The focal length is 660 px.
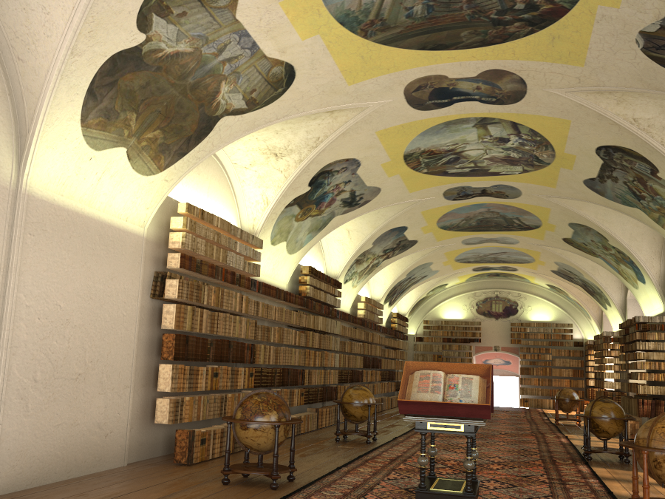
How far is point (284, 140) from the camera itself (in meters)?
14.7

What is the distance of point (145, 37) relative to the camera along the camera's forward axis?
362 inches

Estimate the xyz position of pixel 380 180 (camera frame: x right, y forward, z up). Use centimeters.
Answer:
(135, 1830, 193)

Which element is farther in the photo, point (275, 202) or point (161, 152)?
point (275, 202)

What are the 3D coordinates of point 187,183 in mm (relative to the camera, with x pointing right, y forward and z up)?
(-3032, 13679, 1371)

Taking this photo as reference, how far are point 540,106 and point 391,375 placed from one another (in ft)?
70.0

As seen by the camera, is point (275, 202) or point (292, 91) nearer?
point (292, 91)

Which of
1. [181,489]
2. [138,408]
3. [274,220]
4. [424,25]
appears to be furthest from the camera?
[274,220]

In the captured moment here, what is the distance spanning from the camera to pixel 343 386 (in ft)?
77.3

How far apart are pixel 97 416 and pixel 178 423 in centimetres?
182

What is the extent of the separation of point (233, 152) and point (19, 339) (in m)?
7.37

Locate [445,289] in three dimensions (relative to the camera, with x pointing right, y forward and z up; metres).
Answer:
(6.94, 40.11, -2.45)

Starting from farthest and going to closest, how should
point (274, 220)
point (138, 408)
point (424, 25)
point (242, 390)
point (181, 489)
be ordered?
point (274, 220)
point (242, 390)
point (138, 408)
point (424, 25)
point (181, 489)

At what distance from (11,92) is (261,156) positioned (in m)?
6.85

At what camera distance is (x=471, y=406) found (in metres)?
8.79

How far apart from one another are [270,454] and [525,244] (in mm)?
18125

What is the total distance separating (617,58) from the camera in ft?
35.7

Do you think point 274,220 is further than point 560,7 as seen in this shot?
Yes

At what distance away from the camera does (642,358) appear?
67.1 feet

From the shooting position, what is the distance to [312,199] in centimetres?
1727

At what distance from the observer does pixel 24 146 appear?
8961 mm

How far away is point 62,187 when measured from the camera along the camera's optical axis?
31.7 ft

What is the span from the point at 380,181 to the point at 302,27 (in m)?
8.26
